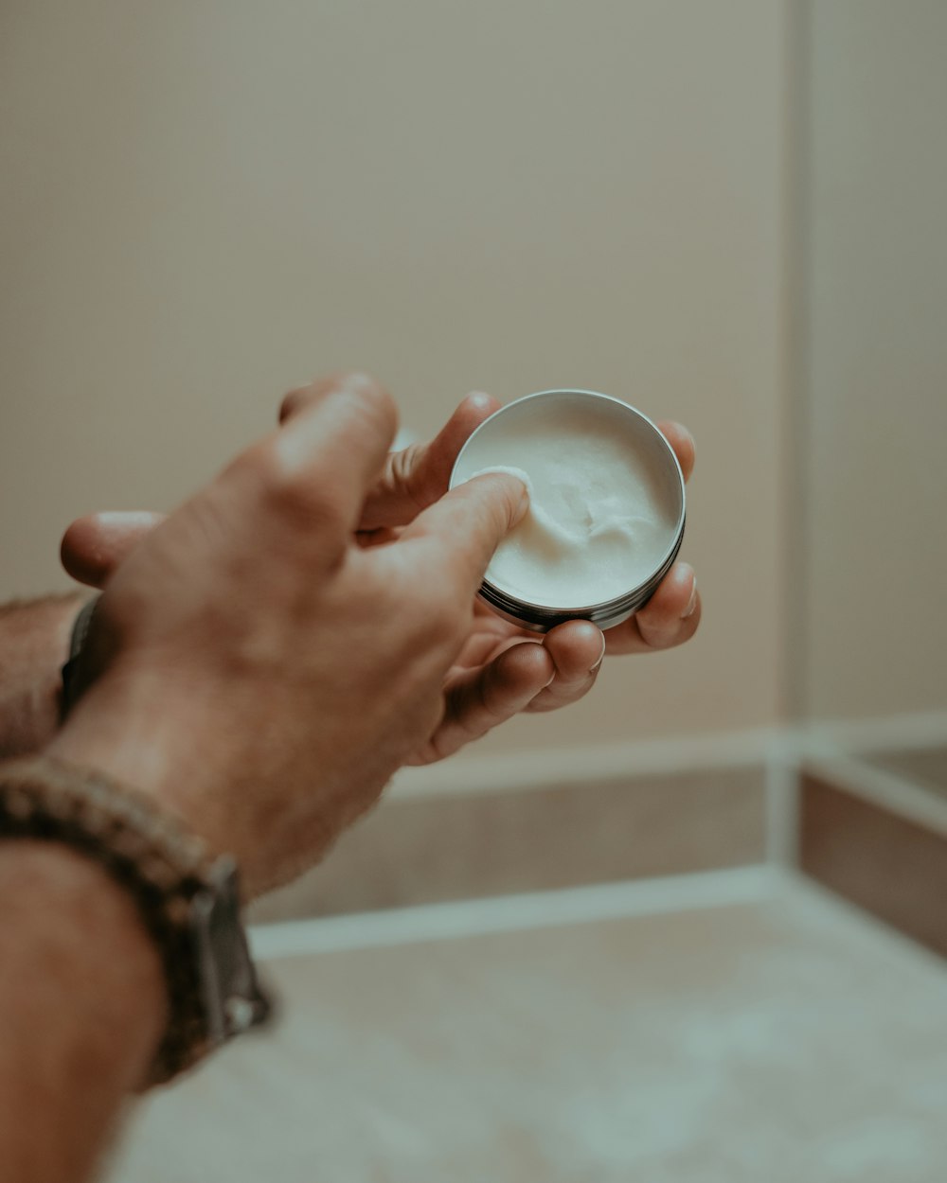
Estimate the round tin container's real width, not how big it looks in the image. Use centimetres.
Maybe 6.8 centimetres.
